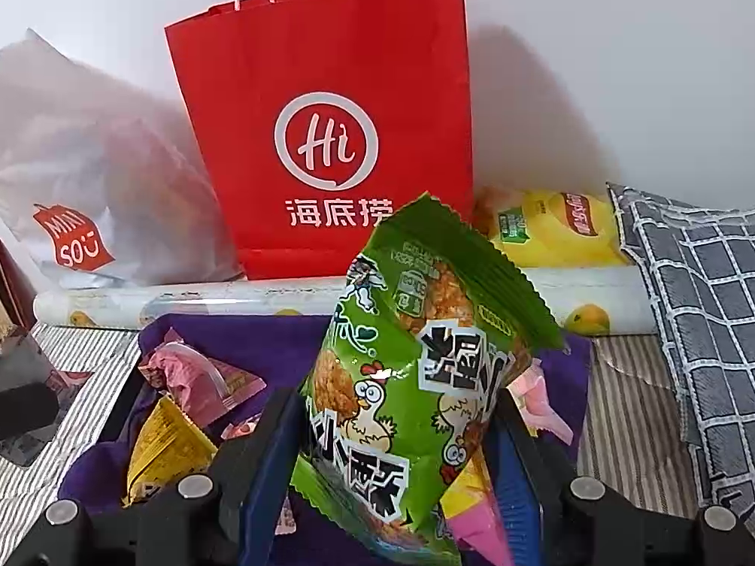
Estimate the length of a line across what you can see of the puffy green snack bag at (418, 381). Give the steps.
True span: about 3.9 cm
Edges: (324, 338), (491, 414)
Span in the image = sqrt((491 - 324)^2 + (414 - 338)^2) = 183 px
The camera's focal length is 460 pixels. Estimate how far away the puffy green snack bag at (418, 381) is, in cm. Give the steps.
Distance from the camera = focal length * true span / span in the image = 460 * 3.9 / 183 = 9.8 cm
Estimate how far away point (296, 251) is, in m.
0.421
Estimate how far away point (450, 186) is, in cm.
35.4
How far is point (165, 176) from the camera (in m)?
0.405
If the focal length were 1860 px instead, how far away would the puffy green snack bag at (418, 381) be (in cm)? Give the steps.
Distance from the camera = focal length * true span / span in the image = 1860 * 3.9 / 183 = 39.6 cm
